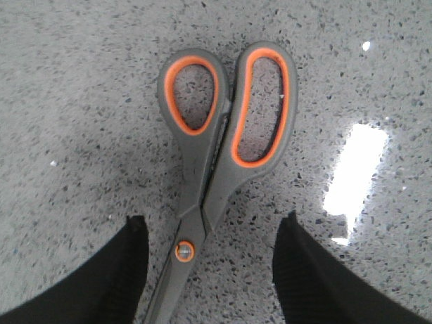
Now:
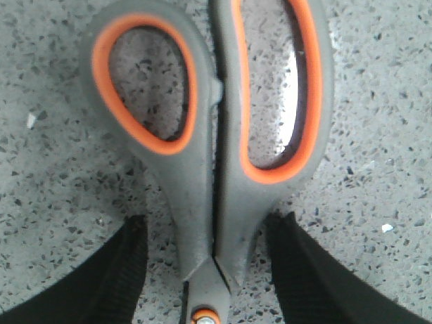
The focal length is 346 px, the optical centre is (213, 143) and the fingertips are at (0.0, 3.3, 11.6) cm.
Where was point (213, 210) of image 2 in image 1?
[208, 177]
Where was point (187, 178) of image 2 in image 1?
[197, 152]
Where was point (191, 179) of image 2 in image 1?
[199, 152]
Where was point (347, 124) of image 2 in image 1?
[302, 145]
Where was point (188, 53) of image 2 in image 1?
[216, 81]
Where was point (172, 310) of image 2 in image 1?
[166, 241]
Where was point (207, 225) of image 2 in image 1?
[201, 183]
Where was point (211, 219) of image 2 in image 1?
[205, 182]
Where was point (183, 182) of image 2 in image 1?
[194, 153]
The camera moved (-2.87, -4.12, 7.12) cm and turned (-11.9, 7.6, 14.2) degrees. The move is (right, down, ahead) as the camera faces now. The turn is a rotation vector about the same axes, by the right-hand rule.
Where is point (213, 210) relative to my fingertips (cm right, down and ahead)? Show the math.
Match in image 1: (208, 177)
Lens distortion: small
With the camera's turn undone = (208, 177) rotated by (11.9, -7.6, -14.2) degrees = (162, 111)
Shift in y = 111 - 210 = -99 px
Pixels from centre = 111 - 143 = -32 px
Depth = (focal length * move down - pixels from centre * move ahead) / shift = (346 * (-4.12) - (-32) * 7.12) / (-99) = (-1425.52 - (-227.84)) / (-99) = -1197.68 / (-99) = 12.1 cm
Right of the camera = (x - centre x) * depth / focal length = (213 - 213) * 12.1 / 346 = 0.0 cm
Down from the camera = (y - centre y) * depth / focal length = (210 - 143) * 12.1 / 346 = 2.3 cm
From the fingertips = (right, down, depth) - fingertips = (0.0, 2.3, 12.1) - (0.0, 3.3, 11.6) = (0.0, -1.0, 0.5) cm
Would the fingertips close on that exact spot? maybe
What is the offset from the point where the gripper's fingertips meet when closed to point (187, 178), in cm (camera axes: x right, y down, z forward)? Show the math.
Match in image 1: (197, 152)
Lens distortion: small
With the camera's turn undone = (197, 152) rotated by (11.9, -7.6, -14.2) degrees = (144, 89)
Shift in y = 89 - 178 = -89 px
Pixels from centre = 89 - 143 = -54 px
Depth = (focal length * move down - pixels from centre * move ahead) / shift = (346 * (-4.12) - (-54) * 7.12) / (-89) = (-1425.52 - (-384.48)) / (-89) = -1041.04 / (-89) = 11.7 cm
Right of the camera = (x - centre x) * depth / focal length = (187 - 213) * 11.7 / 346 = -0.9 cm
Down from the camera = (y - centre y) * depth / focal length = (178 - 143) * 11.7 / 346 = 1.2 cm
From the fingertips = (right, down, depth) - fingertips = (-0.9, 1.2, 11.7) - (0.0, 3.3, 11.6) = (-0.9, -2.1, 0.1) cm
Would the fingertips close on that exact spot? no
